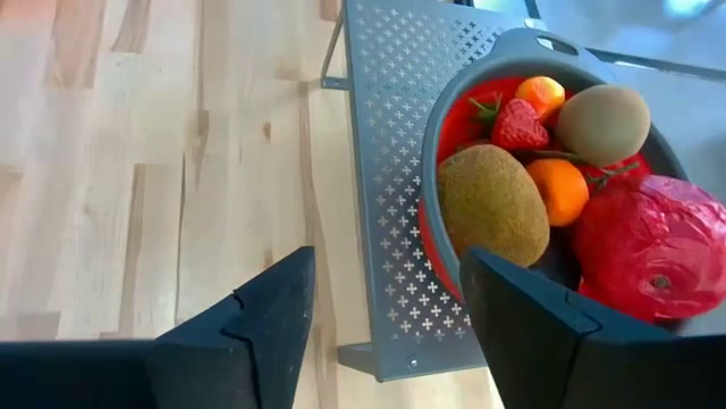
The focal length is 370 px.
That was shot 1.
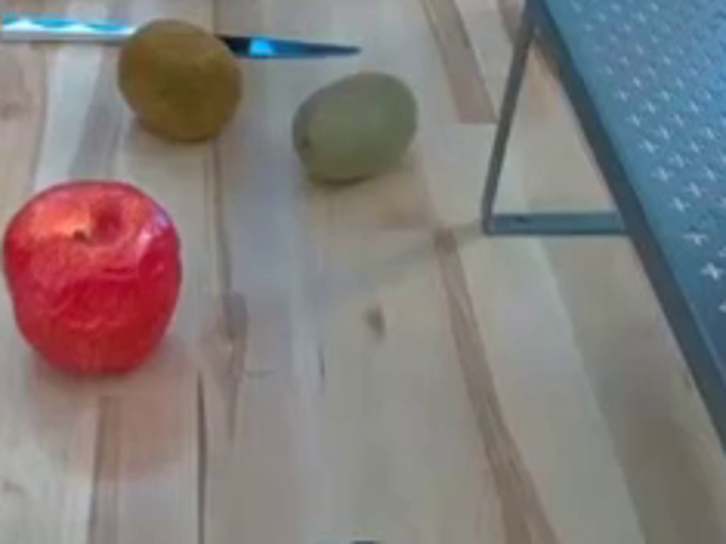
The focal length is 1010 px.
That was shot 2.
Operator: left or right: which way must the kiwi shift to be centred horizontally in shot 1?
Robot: left
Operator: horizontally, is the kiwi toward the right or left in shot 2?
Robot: left
